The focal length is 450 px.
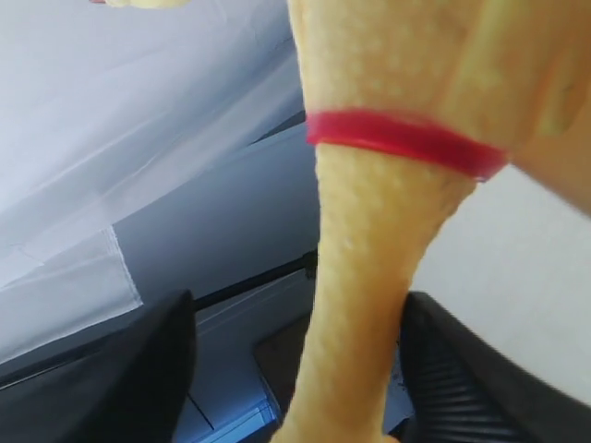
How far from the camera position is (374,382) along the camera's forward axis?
0.372 ft

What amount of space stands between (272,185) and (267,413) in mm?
1397

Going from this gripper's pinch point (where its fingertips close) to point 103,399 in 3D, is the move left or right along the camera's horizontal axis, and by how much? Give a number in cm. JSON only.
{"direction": "left", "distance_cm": 3.0}

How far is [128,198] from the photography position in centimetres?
65.6

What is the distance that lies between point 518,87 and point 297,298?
4.678 feet

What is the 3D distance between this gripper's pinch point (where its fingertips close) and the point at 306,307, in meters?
1.466

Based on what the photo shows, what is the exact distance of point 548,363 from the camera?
1.315ft

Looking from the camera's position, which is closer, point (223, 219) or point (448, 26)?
point (448, 26)

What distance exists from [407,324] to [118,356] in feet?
0.215

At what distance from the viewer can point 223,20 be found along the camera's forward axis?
48.7 cm

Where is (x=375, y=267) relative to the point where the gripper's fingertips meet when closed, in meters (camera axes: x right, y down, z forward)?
(0.017, -0.016, -0.013)

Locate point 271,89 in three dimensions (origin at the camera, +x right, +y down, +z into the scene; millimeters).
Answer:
(-35, -164, 672)

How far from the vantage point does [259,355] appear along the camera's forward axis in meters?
1.501

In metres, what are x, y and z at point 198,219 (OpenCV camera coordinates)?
(-0.191, 0.037, 0.900)

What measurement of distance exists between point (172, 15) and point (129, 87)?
0.087 metres

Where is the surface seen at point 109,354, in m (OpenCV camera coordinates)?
(-0.034, 0.028, 0.084)

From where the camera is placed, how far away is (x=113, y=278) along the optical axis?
0.688 meters

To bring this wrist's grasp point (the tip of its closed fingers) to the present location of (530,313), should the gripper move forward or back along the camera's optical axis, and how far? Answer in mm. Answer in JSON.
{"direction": "forward", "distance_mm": 276}

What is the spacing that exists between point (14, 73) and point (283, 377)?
1260 mm

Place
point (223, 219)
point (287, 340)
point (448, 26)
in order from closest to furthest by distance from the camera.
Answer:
point (448, 26), point (223, 219), point (287, 340)

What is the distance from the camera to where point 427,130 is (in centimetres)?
9.9

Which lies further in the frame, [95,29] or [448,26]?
[95,29]

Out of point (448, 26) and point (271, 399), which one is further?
point (271, 399)

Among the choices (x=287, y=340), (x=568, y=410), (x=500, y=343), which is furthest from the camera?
(x=287, y=340)

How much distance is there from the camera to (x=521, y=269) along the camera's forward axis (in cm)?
38.3

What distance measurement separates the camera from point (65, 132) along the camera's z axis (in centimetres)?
47.2

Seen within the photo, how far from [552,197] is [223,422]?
1.779 m
